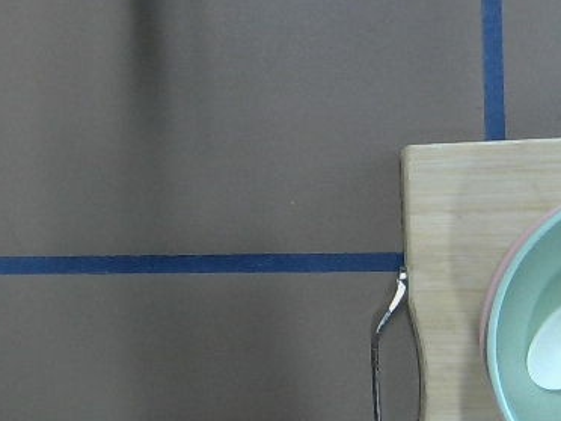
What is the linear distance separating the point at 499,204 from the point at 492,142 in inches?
1.23

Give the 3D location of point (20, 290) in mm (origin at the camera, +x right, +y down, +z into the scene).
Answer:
(-145, 45, 383)

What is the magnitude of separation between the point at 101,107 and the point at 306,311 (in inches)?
6.25

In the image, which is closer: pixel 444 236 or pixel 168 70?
pixel 444 236

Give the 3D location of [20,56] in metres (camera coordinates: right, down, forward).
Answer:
(-0.148, -0.088, 0.384)

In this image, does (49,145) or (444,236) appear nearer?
(444,236)

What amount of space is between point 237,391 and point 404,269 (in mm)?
110

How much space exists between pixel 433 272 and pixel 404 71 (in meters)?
0.106

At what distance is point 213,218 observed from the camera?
378 millimetres

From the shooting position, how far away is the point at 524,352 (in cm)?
32.6

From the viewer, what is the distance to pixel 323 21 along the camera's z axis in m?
0.376

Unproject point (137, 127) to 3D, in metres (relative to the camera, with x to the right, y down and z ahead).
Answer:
(-0.079, -0.046, 0.380)

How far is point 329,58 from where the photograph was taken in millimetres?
376

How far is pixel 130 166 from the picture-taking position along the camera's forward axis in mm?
381

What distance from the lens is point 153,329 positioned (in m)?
0.380

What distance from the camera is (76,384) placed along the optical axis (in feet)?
1.251

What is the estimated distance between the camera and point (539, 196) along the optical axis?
354 mm

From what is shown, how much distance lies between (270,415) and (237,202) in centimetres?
11.4

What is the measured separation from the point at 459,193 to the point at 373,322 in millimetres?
80

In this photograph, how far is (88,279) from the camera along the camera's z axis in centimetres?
38.1
